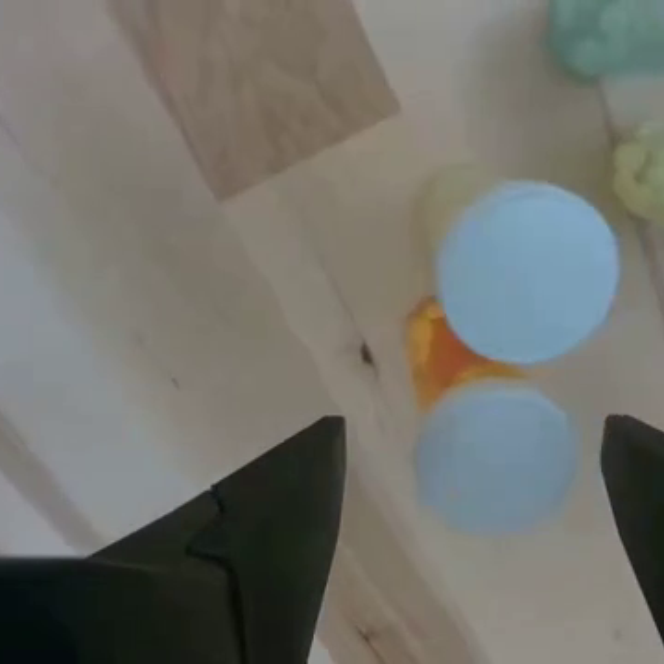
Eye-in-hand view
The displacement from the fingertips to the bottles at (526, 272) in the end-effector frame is 0.2 inches to the right, 1.4 inches up and 0.5 inches back.
